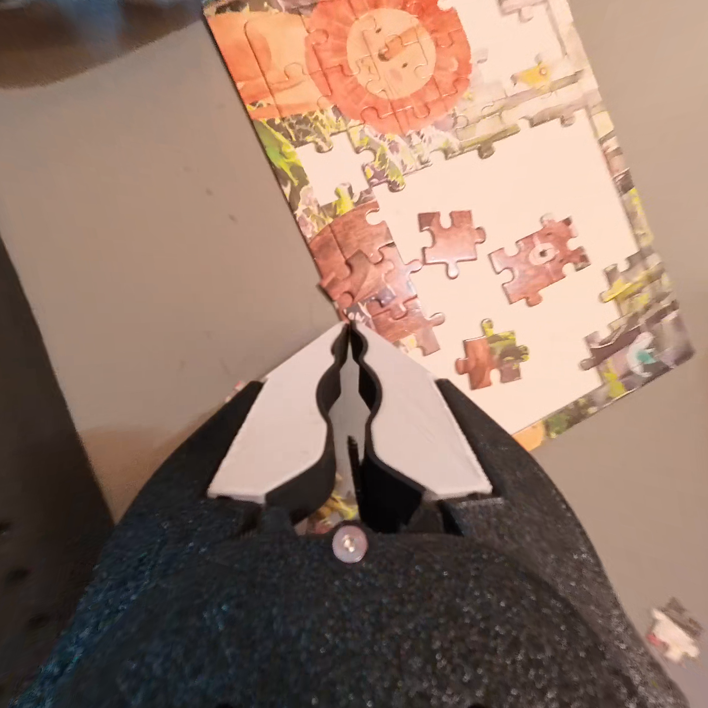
Please report the distance between the lens and the spot at (340, 671). Answer in centimetres.
Answer:
3.9 cm.
Depth estimate for the spot at (543, 435), please. Answer in centimetres.
Answer:
18.9 cm.
Tell me how far into the scene the spot at (282, 247) sits, measured from the camera. Answer in centimetres.
Answer:
16.5 cm.
